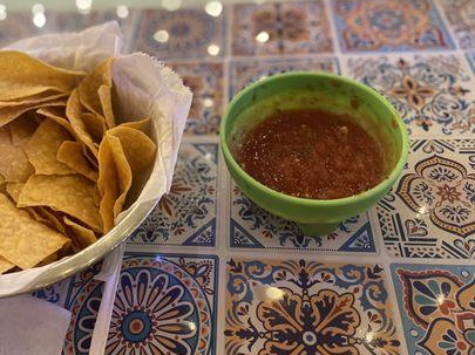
Q1. need distance the golden tortilla chip @ column 14, row 77 to the red salsa @ column 311, row 155
I need it in m. Answer in a sentence.
A1. That's roughly 0.195 m.

Q2. What is the real-world size of the red salsa @ column 311, row 155 at its longest? I need it in m. Answer in a sentence.
A2. My estimate is 0.089 m.

Q3. Camera-to-green ceramic bowl @ column 325, row 101 range? I need it in m. Answer in a sentence.
A3. It's 0.535 m away.

Q4. Give me the width of the green ceramic bowl @ column 325, row 101, please. I need it in m. Tell me briefly.
A4. About 0.116 m, judging by the image.

